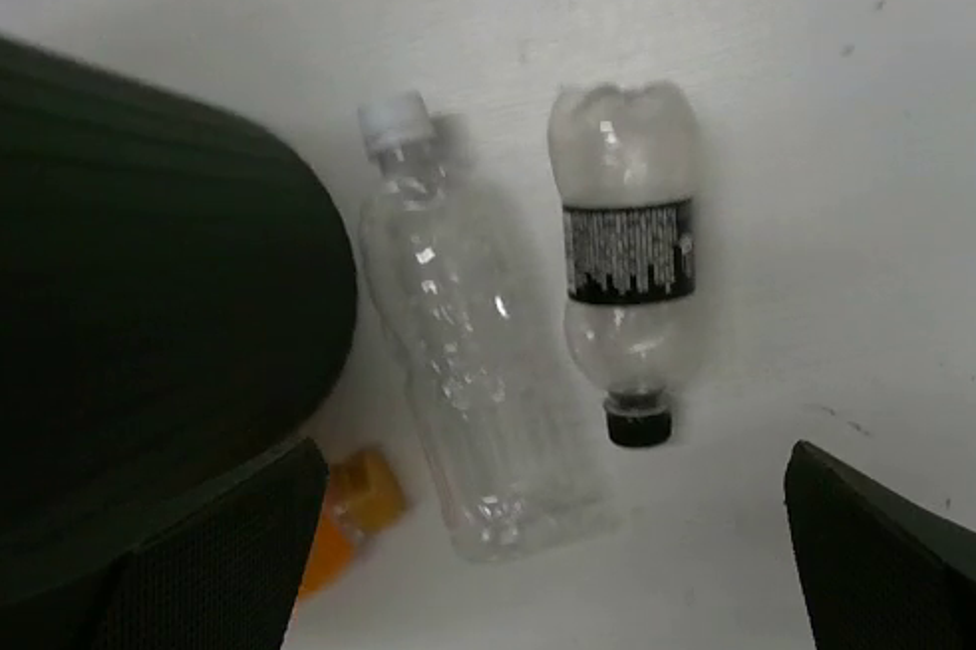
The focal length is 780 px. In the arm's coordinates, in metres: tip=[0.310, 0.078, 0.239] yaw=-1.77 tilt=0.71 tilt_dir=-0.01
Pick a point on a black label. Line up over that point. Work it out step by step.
Black label: pixel (631, 257)
Going straight down, the gripper lands at: (641, 323)
Gap right in the picture ~ -0.004 m
Gap up in the picture ~ 0.028 m
Picture right, in the arm's axes = (cos(yaw), sin(yaw)) = (cos(-1.77), sin(-1.77)) = (-0.198, -0.980)
Picture up, in the arm's axes = (-sin(yaw), cos(yaw)) = (0.980, -0.198)
Move = gap right * picture right + gap up * picture up = -0.004 * (-0.198, -0.980) + 0.028 * (0.980, -0.198) = (0.028, -0.002) m
Goal = tip + move = (0.310, 0.078) + (0.028, -0.002) = (0.338, 0.076) m
Length of the move = sqrt(0.028**2 + (-0.002)**2) = 0.028 m
Lined up before the move (within 0.02 m)? 0.028 >= 0.02, so no
